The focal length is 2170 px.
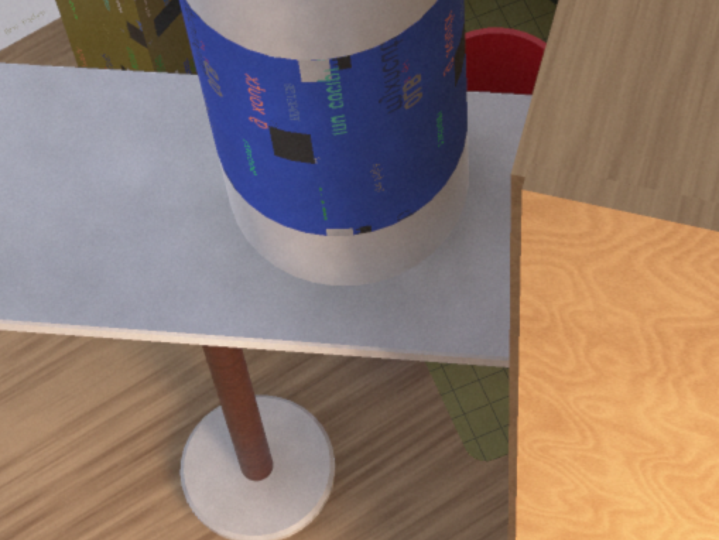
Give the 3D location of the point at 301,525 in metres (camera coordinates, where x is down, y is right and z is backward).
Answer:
(0.121, -0.027, -1.026)

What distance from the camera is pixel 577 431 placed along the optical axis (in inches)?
24.22

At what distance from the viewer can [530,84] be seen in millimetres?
1044

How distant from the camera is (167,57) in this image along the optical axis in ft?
3.35

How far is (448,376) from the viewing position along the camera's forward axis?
3.479 ft

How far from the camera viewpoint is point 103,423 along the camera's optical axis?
3.482 ft

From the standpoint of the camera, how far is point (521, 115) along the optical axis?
796 mm

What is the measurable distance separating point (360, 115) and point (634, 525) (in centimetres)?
15.3

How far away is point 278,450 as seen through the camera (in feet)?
3.42

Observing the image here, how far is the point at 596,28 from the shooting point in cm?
50.9

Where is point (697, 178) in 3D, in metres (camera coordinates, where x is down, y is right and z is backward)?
(-0.021, 0.076, -0.491)

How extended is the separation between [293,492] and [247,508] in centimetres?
2.3

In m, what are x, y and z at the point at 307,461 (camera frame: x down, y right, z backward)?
(0.092, -0.025, -1.038)

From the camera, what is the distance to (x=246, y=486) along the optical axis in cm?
103.4

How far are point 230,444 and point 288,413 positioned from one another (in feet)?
0.10
